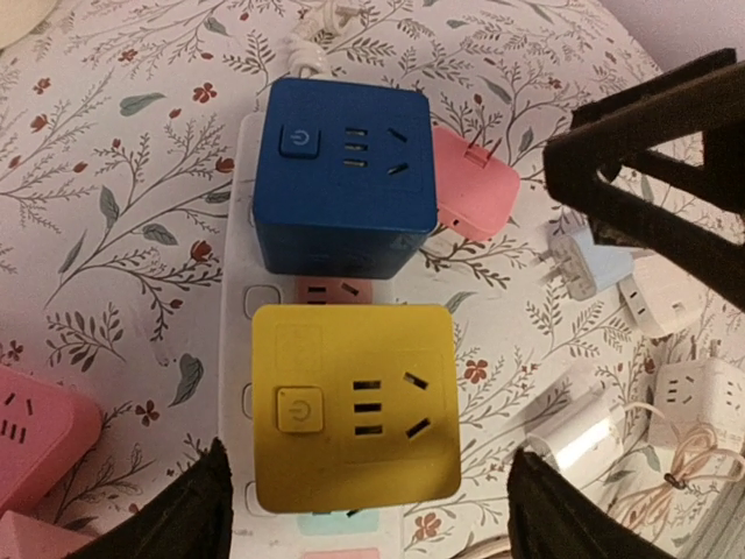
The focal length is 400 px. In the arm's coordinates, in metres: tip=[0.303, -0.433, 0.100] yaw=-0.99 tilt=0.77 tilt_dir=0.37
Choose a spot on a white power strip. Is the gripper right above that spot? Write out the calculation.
White power strip: pixel (370, 535)
Where the gripper would land: (366, 471)
Gap right in the image ≈ 0.013 m
Gap up in the image ≈ -0.041 m
Image right, in the arm's axes = (cos(yaw), sin(yaw)) = (cos(-0.99), sin(-0.99)) = (0.549, -0.836)
Image up, in the arm's axes = (-sin(yaw), cos(yaw)) = (0.836, 0.549)
Move = gap right * image right + gap up * image up = 0.013 * (0.549, -0.836) + (-0.041) * (0.836, 0.549) = (-0.027, -0.033) m
New position = tip + move = (0.303, -0.433) + (-0.027, -0.033) = (0.276, -0.466) m
Distance to move = sqrt((-0.027)^2 + (-0.033)^2) = 0.043 m
Lined up (within 0.02 m)? 0.043 >= 0.02, so no
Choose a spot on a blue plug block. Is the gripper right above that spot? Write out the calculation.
Blue plug block: pixel (345, 203)
Where the gripper would land: (366, 471)
Gap right in the image ≈ -0.006 m
Gap up in the image ≈ 0.078 m
Image right, in the arm's axes = (cos(yaw), sin(yaw)) = (cos(-0.99), sin(-0.99)) = (0.549, -0.836)
Image up, in the arm's axes = (-sin(yaw), cos(yaw)) = (0.836, 0.549)
Move = gap right * image right + gap up * image up = -0.006 * (0.549, -0.836) + 0.078 * (0.836, 0.549) = (0.062, 0.048) m
New position = tip + move = (0.303, -0.433) + (0.062, 0.048) = (0.365, -0.385) m
Distance to move = sqrt(0.062^2 + 0.048^2) = 0.078 m
Lined up (within 0.02 m)? 0.078 >= 0.02, so no
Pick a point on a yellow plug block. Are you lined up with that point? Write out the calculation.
Yellow plug block: pixel (355, 389)
Where the gripper would land: (366, 471)
Gap right in the image ≈ -0.003 m
Gap up in the image ≈ 0.023 m
Image right, in the arm's axes = (cos(yaw), sin(yaw)) = (cos(-0.99), sin(-0.99)) = (0.549, -0.836)
Image up, in the arm's axes = (-sin(yaw), cos(yaw)) = (0.836, 0.549)
Move = gap right * image right + gap up * image up = -0.003 * (0.549, -0.836) + 0.023 * (0.836, 0.549) = (0.018, 0.015) m
New position = tip + move = (0.303, -0.433) + (0.018, 0.015) = (0.321, -0.418) m
Distance to move = sqrt(0.018^2 + 0.015^2) = 0.023 m
Lined up (within 0.02 m)? 0.023 >= 0.02, so no
